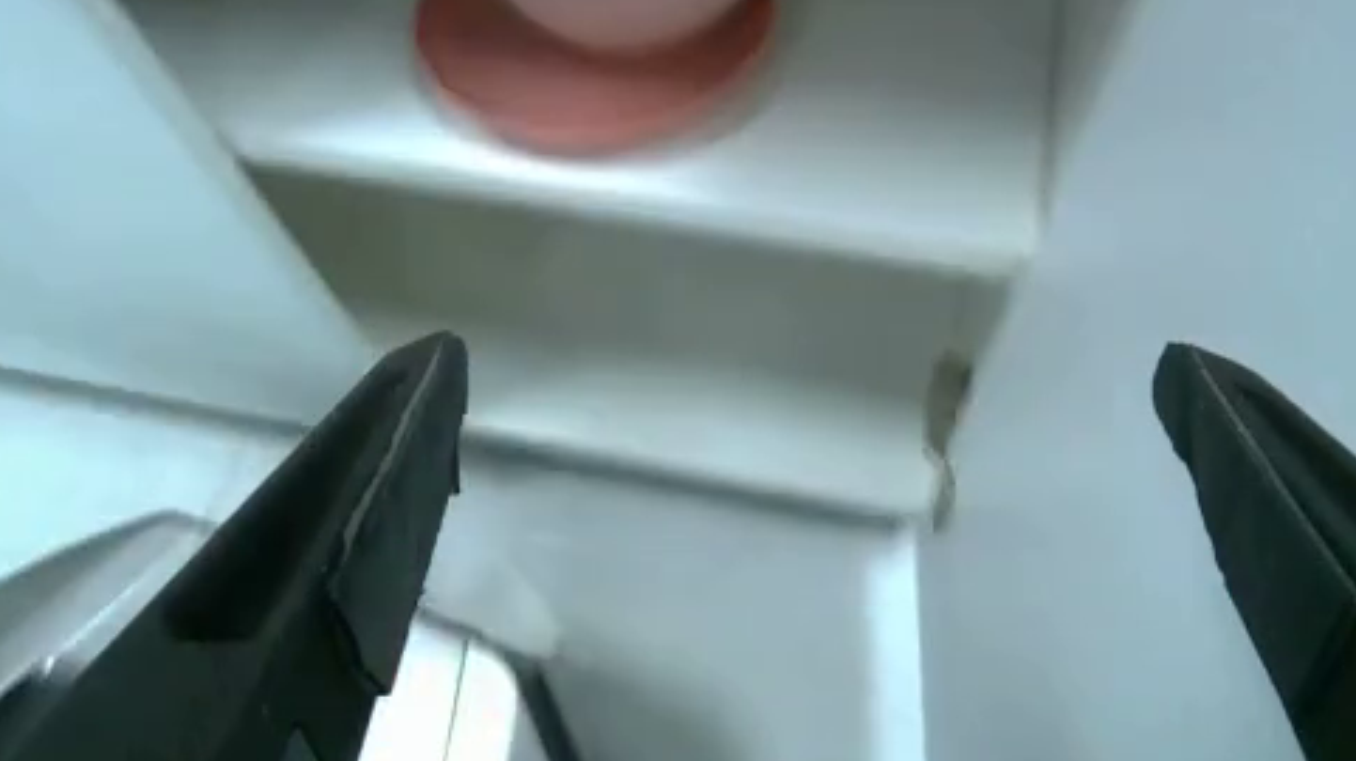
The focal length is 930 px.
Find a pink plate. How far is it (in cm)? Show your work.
Pixel: (568, 100)
Opposite edges: (418, 44), (750, 72)
Apparent size = sqrt((750 - 418)**2 + (72 - 44)**2) = 333 px
Physical size ~ 15.9 cm
Depth = focal length * physical size / apparent size = 930 * 15.9 / 333 = 44.4 cm
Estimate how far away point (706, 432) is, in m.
0.67
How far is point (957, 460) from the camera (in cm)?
59.0
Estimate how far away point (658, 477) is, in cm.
79.4
